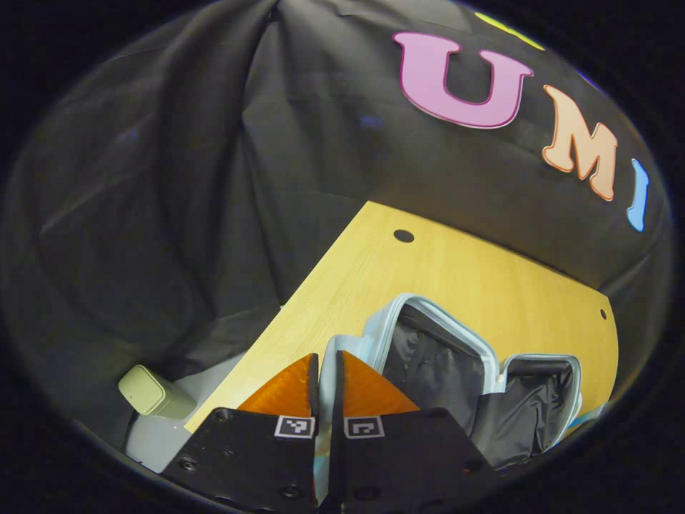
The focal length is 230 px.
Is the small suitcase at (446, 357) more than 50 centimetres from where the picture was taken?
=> Nope
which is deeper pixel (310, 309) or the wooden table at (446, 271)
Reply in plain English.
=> Of pixel (310, 309) and the wooden table at (446, 271), the one with the larger depth is the wooden table at (446, 271).
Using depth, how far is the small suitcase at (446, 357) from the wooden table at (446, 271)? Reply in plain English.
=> The wooden table at (446, 271) lies at a distance from the small suitcase at (446, 357) of about 24.5 centimetres.
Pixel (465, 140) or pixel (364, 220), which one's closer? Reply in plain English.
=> Of pixel (364, 220) and pixel (465, 140), the lower depth value goes to pixel (465, 140).
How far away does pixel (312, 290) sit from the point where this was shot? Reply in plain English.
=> The distance from the camera to pixel (312, 290) is 38.8 centimetres.
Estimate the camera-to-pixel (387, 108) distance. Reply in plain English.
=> Looking through the camera, pixel (387, 108) is about 41.3 centimetres away.
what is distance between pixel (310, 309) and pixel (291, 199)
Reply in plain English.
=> The distance from pixel (310, 309) to pixel (291, 199) is 45.2 centimetres.
